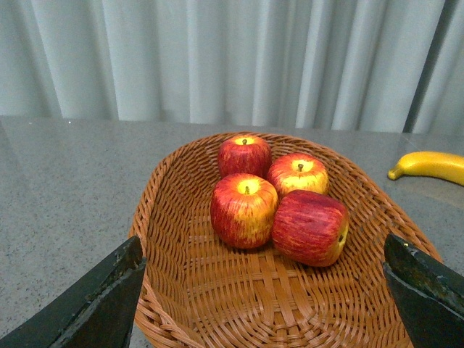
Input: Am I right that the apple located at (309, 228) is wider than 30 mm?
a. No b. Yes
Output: b. Yes
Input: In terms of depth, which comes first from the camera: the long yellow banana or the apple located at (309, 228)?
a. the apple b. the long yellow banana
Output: a. the apple
